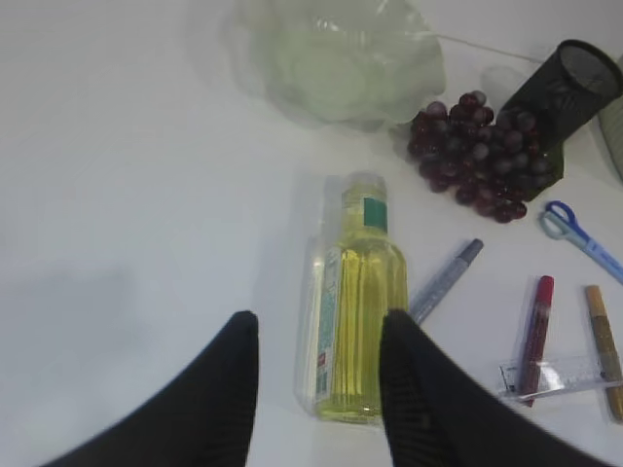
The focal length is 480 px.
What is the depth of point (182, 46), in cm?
49.3
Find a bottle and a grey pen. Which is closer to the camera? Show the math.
Bottle: at (364, 286), depth ≈ 35.7 cm
Grey pen: at (435, 291), depth ≈ 43.3 cm
Depths: 35.7 < 43.3
Closer: bottle
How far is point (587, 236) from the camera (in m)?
0.515
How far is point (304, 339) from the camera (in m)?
0.385
